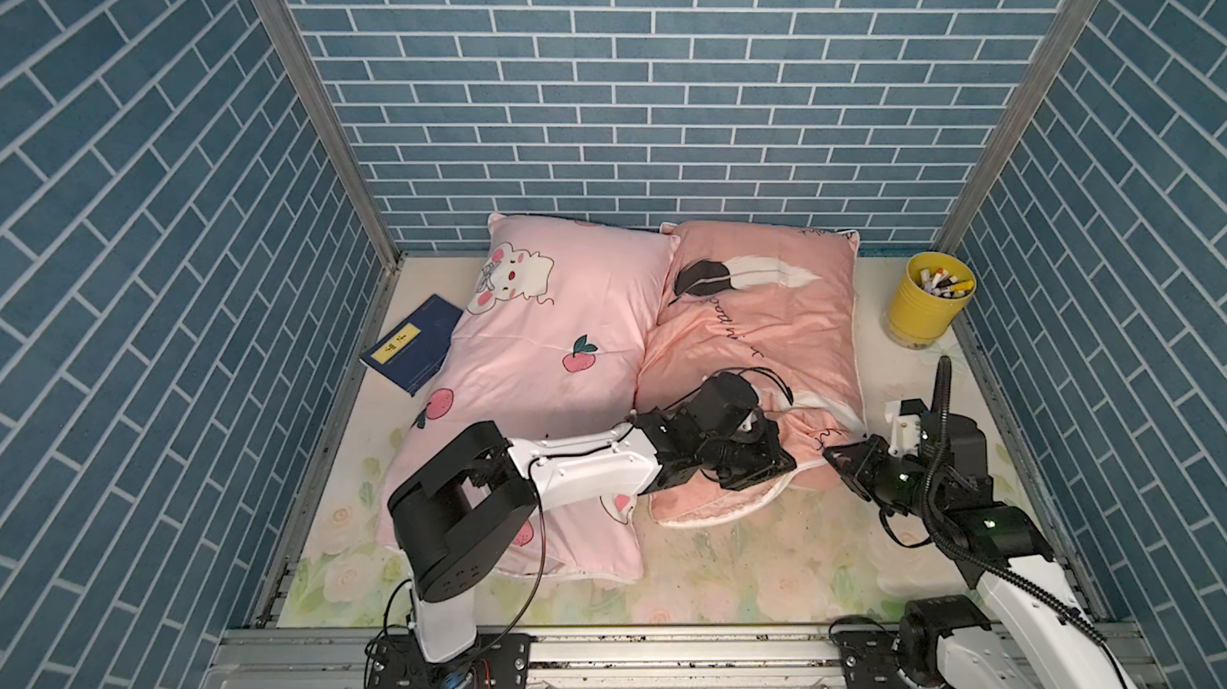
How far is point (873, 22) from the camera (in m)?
0.896
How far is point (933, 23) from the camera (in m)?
0.901
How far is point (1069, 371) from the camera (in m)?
0.902
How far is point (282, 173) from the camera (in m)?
0.902
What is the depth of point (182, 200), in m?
0.707
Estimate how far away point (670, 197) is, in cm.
115.8
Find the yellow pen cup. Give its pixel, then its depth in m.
(933, 291), 0.990 m
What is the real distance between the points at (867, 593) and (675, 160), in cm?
77.9
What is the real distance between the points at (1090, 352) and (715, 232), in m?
0.636
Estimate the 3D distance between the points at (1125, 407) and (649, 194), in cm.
83.0
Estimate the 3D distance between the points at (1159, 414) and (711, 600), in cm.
63.3
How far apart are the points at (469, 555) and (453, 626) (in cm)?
20.5
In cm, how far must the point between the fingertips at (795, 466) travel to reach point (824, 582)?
17.9
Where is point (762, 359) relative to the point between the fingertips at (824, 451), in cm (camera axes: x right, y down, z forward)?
-6.2, -11.9, 13.0
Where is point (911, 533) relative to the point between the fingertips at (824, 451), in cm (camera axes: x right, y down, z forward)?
14.5, 13.5, 5.0
